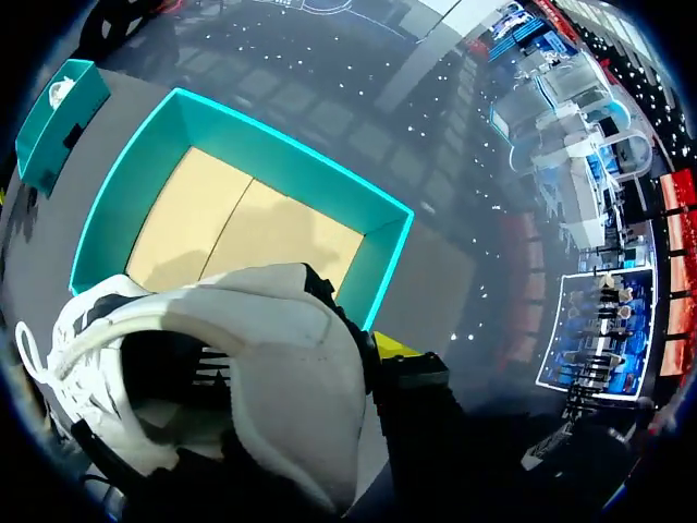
Give me the depth of the point at [224, 107]. In mm, please.
206 mm
Give me the depth of the point at [277, 246]. In mm, please.
343 mm
Give me the depth of the point at [543, 254]. In mm, please.
668 mm
Give me the depth of the point at [479, 111]. In mm, please.
613 mm
